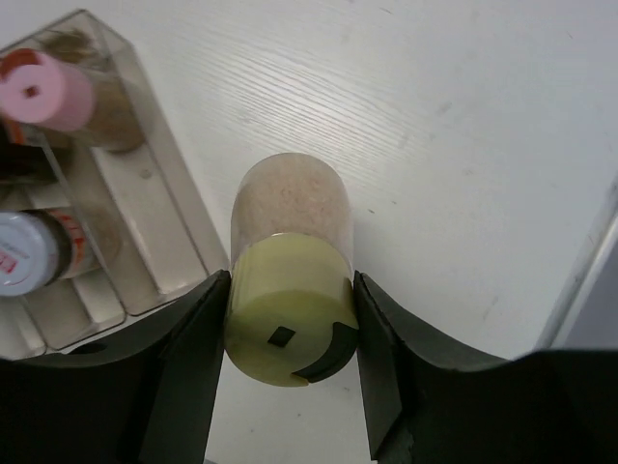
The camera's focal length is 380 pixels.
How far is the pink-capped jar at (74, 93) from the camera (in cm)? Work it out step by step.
True size ~ 4.4 cm
Edge pixels: (62, 131), (82, 70)
Size in pixels = sqrt((82 - 62)**2 + (131 - 70)**2) = 64 px
Distance = focal length * true size / size in pixels = 380 * 4.4 / 64 = 26.1 cm
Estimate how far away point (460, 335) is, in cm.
35.8
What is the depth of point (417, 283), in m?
0.353
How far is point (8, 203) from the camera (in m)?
0.356
